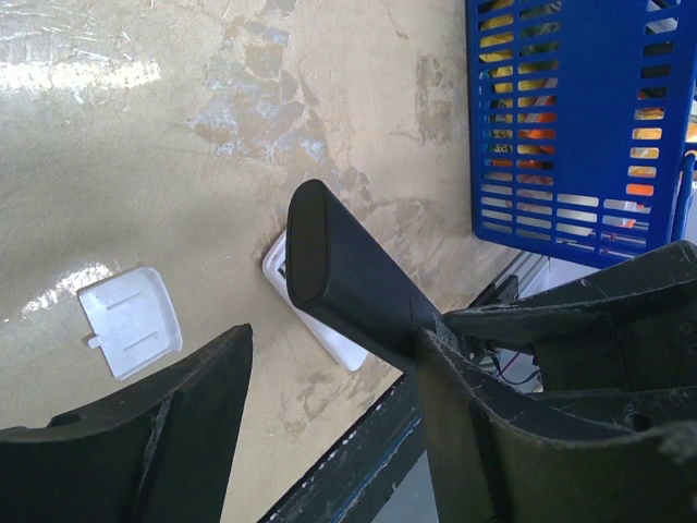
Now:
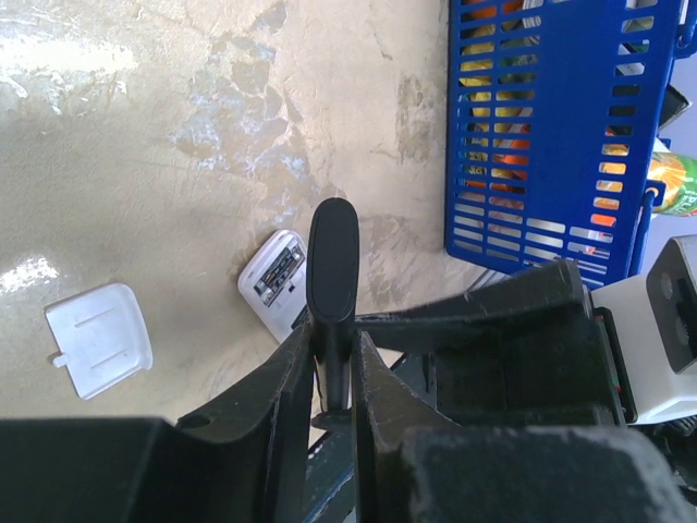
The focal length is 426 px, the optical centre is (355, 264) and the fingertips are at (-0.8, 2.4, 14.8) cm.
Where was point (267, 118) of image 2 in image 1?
[283, 101]
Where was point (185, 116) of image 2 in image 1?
[202, 101]
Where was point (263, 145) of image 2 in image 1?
[280, 129]
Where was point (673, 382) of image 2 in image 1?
out of view
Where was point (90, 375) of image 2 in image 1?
[124, 356]
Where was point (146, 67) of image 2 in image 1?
[161, 54]
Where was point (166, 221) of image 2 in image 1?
[188, 206]
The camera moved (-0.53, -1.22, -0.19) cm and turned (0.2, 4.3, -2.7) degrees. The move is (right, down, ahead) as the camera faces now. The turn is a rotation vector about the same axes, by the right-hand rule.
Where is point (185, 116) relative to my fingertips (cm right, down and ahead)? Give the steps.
Match in image 1: (202, 101)
Lens distortion: small
Without the rotation = (202, 101) rotated by (-0.2, -4.3, 2.7) degrees = (173, 90)
Disparity in y = 90 - 116 = -26 px
Pixels from centre = 90 - 264 = -174 px
Depth = (focal length * move down - pixels from centre * move ahead) / disparity = (426 * (-1.22) - (-174) * (-0.19)) / (-26) = (-519.72 - 33.06) / (-26) = -552.78 / (-26) = 21.3 cm
Right of the camera = (x - centre x) * depth / focal length = (185 - 355) * 21.3 / 426 = -8.5 cm
Down from the camera = (y - centre y) * depth / focal length = (116 - 264) * 21.3 / 426 = -7.4 cm
From the fingertips = (right, down, depth) - fingertips = (-8.5, -7.4, 21.3) - (-0.8, 2.4, 14.8) = (-7.7, -9.8, 6.5) cm
Between the fingers? no
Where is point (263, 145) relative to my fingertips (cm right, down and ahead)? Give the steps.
Match in image 1: (280, 129)
Lens distortion: small
Without the rotation = (280, 129) rotated by (-0.2, -4.3, 2.7) degrees = (253, 124)
Disparity in y = 124 - 145 = -21 px
Pixels from centre = 124 - 264 = -140 px
Depth = (focal length * move down - pixels from centre * move ahead) / disparity = (426 * (-1.22) - (-140) * (-0.19)) / (-21) = (-519.72 - 26.6) / (-21) = -546.32 / (-21) = 26.0 cm
Right of the camera = (x - centre x) * depth / focal length = (263 - 355) * 26.0 / 426 = -5.6 cm
Down from the camera = (y - centre y) * depth / focal length = (145 - 264) * 26.0 / 426 = -7.3 cm
From the fingertips = (right, down, depth) - fingertips = (-5.6, -7.3, 26.0) - (-0.8, 2.4, 14.8) = (-4.8, -9.7, 11.2) cm
Between the fingers? no
